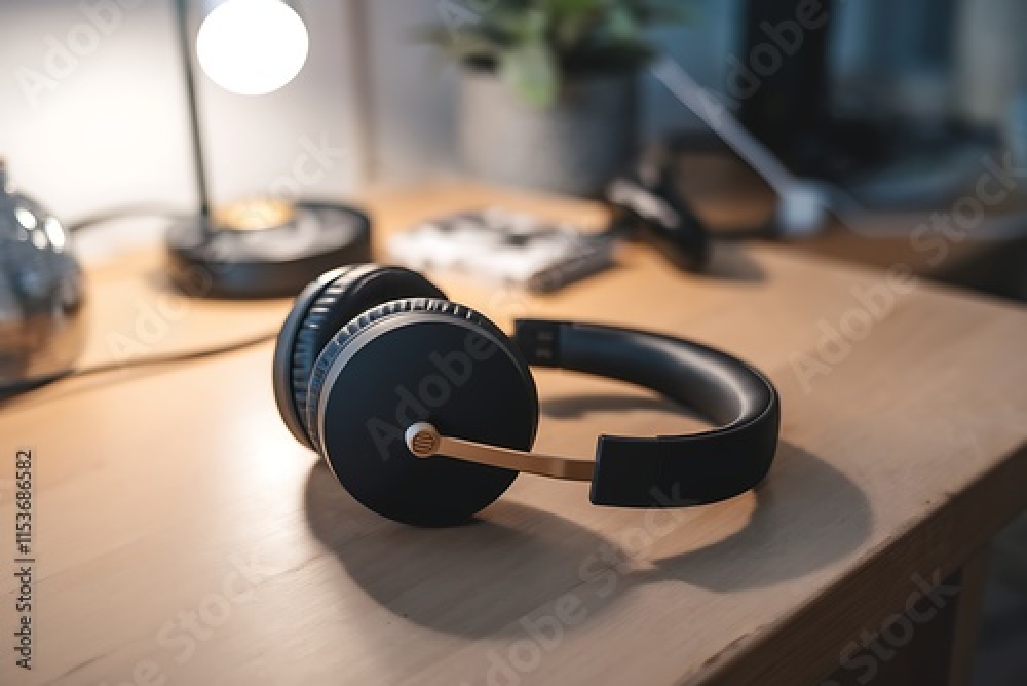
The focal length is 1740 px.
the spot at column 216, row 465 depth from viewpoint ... 29.4 inches.
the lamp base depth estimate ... 36.1 inches.
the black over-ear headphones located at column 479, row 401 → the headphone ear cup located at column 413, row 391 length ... 1.0 inches.
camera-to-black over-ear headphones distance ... 26.7 inches.
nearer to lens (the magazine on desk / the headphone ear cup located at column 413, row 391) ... The headphone ear cup.
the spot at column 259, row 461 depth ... 29.5 inches.
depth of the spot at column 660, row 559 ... 26.7 inches.
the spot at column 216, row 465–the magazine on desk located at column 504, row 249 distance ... 10.4 inches.
